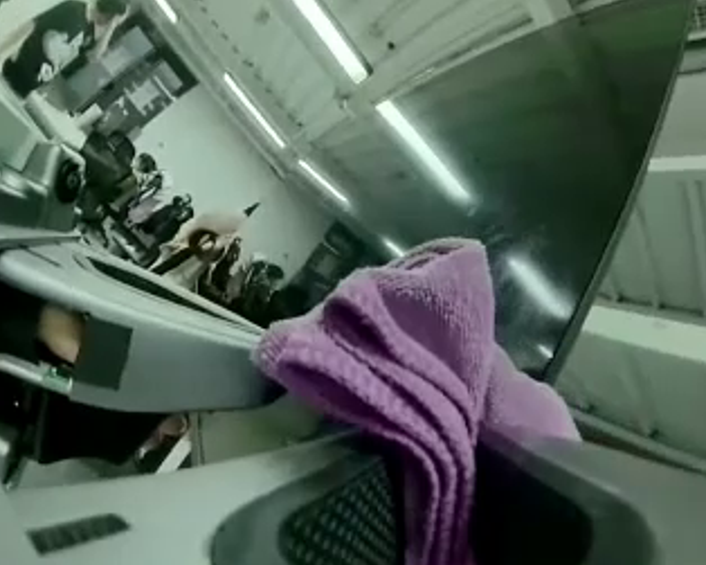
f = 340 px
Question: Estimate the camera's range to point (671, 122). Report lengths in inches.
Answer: 33.5 inches.

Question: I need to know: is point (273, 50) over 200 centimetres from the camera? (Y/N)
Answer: Y.

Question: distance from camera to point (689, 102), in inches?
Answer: 29.1 inches.

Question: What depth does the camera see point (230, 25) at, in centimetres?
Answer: 354.9 centimetres.

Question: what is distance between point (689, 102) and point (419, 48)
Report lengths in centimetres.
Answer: 172.7 centimetres.

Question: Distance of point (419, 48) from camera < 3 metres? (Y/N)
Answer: Y.

